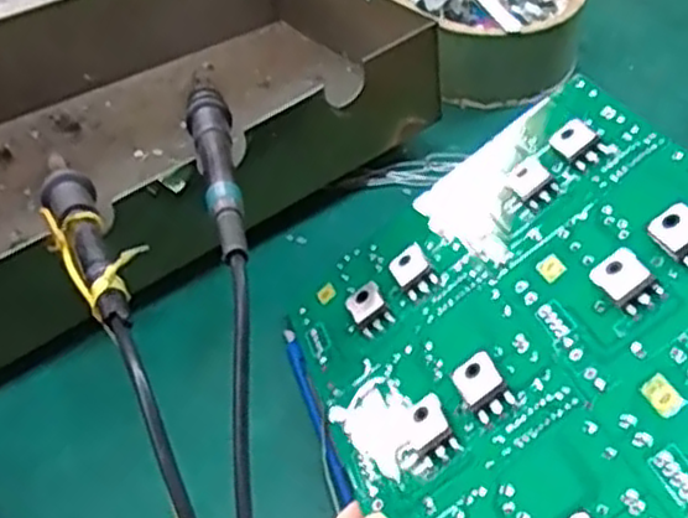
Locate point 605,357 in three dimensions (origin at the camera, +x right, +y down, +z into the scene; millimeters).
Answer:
(84, 31, 265)

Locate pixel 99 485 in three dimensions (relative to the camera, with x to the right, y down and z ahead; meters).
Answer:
(-0.095, 0.088, 0.335)

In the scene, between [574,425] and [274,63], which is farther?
[274,63]

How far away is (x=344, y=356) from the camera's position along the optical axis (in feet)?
1.123

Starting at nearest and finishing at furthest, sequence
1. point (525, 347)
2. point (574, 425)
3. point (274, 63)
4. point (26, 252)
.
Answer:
point (574, 425)
point (525, 347)
point (26, 252)
point (274, 63)

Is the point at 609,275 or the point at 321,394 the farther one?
the point at 321,394

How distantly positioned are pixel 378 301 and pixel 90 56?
0.254 meters

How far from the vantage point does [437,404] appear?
0.291m

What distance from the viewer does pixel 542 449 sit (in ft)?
0.853

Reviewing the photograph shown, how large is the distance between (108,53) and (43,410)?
0.753ft

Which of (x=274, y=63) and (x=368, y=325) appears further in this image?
(x=274, y=63)

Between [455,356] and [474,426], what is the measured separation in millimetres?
33

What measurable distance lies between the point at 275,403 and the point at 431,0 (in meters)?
0.296

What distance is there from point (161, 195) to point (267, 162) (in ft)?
0.216

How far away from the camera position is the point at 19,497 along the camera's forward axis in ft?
1.099

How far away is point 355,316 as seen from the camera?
1.136 ft

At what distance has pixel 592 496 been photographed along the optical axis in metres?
0.238

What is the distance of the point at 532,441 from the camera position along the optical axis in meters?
0.264

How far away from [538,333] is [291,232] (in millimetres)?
174

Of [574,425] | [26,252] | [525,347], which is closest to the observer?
[574,425]

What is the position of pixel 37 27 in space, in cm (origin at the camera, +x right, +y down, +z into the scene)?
(-16.3, -12.3, 45.2)

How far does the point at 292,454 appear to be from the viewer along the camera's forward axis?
351 mm

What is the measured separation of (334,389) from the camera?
335 millimetres
